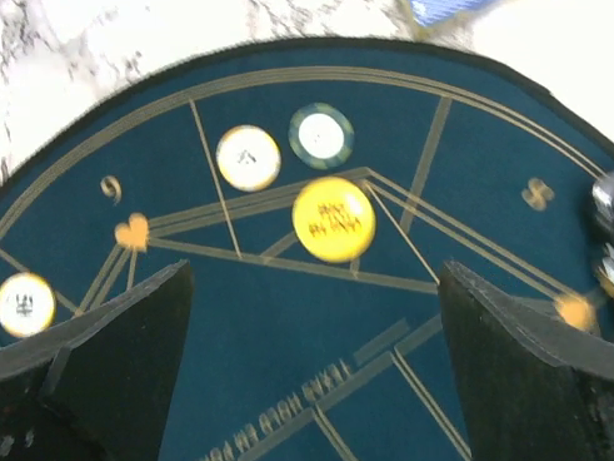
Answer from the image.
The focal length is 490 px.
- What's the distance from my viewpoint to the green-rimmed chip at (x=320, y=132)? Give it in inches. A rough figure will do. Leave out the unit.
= 13
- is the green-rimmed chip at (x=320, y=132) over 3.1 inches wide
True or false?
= false
